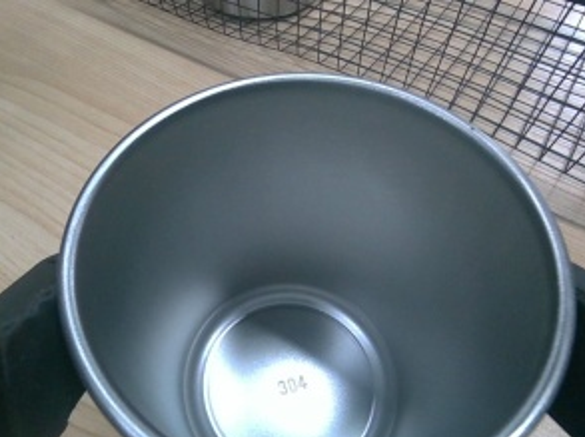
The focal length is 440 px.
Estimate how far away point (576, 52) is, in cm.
26.5
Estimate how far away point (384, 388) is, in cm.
10.5
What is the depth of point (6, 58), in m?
0.279
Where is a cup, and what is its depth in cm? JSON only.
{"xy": [318, 278], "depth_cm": 12.0}
